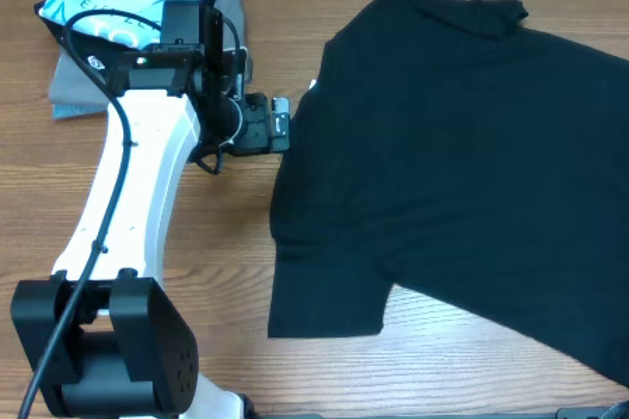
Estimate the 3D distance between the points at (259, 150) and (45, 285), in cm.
33.5
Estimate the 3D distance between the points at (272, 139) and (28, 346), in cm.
36.7
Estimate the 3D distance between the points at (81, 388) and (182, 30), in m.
0.338
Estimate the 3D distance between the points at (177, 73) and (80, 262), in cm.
18.5
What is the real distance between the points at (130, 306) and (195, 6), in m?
0.327
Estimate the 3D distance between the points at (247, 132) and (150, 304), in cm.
33.7
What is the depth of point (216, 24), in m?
0.656
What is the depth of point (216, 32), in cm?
65.5
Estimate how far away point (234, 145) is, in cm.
72.6
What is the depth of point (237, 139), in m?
0.723
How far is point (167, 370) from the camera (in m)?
0.442
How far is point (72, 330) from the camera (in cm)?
47.0
